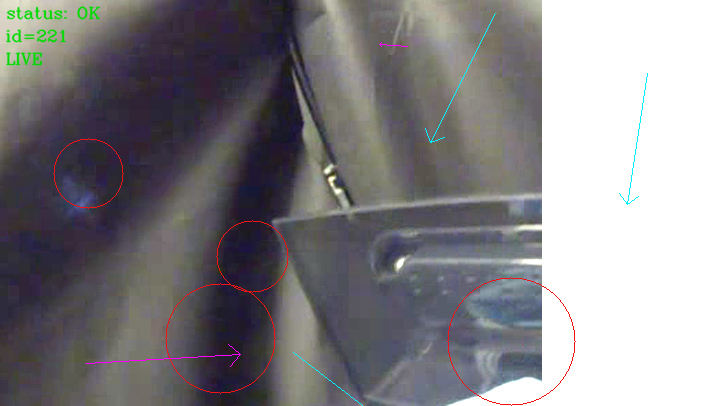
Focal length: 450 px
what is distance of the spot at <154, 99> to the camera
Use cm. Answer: 37.8 cm
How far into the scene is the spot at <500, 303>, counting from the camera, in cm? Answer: 19.8 cm
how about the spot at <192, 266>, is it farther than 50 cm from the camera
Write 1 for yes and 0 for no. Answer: 0
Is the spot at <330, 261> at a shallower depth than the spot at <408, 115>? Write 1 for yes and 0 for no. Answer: 1
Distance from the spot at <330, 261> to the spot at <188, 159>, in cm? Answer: 19.0 cm
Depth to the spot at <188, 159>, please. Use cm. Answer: 40.2 cm
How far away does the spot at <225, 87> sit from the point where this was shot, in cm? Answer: 41.2 cm
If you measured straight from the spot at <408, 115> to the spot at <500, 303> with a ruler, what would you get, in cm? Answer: 25.5 cm
